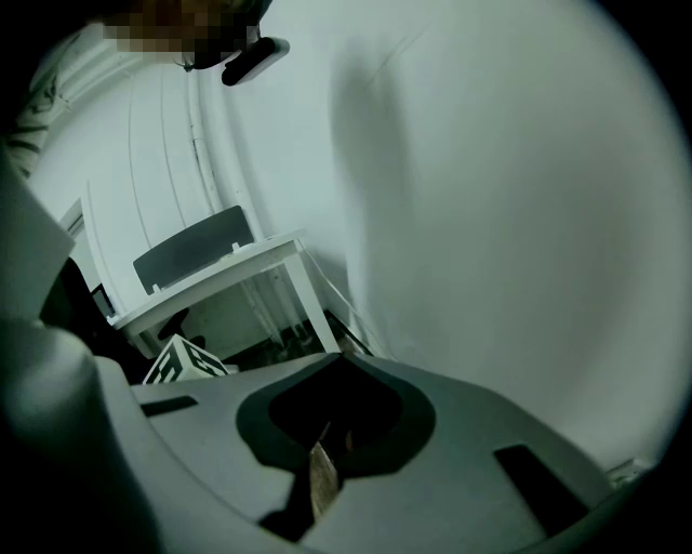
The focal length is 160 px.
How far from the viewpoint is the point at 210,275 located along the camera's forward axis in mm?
353

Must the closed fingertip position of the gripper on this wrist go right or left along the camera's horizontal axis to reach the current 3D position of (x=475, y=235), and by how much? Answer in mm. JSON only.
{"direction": "right", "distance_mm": 186}

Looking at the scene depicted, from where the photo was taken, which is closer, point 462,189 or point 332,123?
point 462,189

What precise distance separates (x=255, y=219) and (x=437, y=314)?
1.014 m

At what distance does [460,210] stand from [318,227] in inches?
23.50

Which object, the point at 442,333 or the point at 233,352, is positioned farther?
the point at 233,352

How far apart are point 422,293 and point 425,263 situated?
76 millimetres

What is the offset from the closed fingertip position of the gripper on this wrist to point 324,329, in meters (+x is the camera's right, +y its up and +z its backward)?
(-0.058, -0.145, -0.451)

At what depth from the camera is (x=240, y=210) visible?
0.811 m

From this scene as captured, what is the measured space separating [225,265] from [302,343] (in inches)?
37.06

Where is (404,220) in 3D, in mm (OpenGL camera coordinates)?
(115, 100, -290)

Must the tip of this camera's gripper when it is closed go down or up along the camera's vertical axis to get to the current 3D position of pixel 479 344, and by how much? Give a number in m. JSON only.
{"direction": "down", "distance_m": 0.078}

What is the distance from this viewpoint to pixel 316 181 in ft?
1.765

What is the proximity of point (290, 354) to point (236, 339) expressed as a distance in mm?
433

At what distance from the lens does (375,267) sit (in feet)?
1.485

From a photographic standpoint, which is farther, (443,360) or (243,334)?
(243,334)

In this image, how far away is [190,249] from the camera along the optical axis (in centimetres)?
73.3

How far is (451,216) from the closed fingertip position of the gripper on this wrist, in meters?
0.233

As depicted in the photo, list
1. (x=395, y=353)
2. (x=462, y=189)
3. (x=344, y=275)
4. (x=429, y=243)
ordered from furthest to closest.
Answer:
(x=344, y=275) → (x=395, y=353) → (x=429, y=243) → (x=462, y=189)

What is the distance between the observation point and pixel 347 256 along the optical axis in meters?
0.580

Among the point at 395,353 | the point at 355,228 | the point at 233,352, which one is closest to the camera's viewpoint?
the point at 355,228

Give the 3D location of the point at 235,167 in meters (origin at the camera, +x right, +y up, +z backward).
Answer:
(-0.648, 0.636, -0.775)

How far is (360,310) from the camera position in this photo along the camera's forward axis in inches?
27.06

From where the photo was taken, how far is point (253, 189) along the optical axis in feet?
3.088

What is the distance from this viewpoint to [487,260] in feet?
0.603

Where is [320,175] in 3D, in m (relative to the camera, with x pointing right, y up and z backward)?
(-0.075, 0.320, -0.490)

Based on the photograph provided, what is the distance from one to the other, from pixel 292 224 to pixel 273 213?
15.2cm
